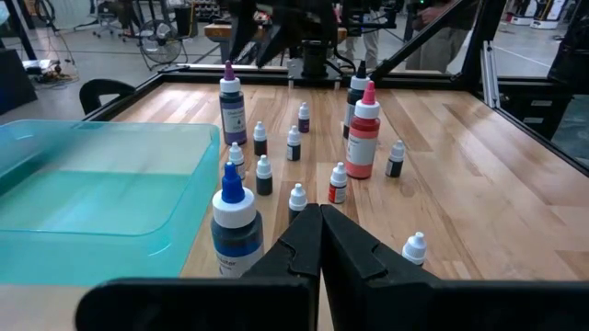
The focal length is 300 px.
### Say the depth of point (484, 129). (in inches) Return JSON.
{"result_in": 20.6}

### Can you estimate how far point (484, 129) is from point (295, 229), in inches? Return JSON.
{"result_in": 22.0}

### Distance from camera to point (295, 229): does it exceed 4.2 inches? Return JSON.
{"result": false}

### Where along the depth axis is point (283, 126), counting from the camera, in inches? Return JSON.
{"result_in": 20.4}

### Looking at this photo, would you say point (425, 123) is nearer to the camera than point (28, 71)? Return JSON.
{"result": true}

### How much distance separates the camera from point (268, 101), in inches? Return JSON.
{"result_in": 24.5}

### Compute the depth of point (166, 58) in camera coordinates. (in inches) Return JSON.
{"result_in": 134.1}

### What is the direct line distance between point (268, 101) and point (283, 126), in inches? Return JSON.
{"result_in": 5.1}

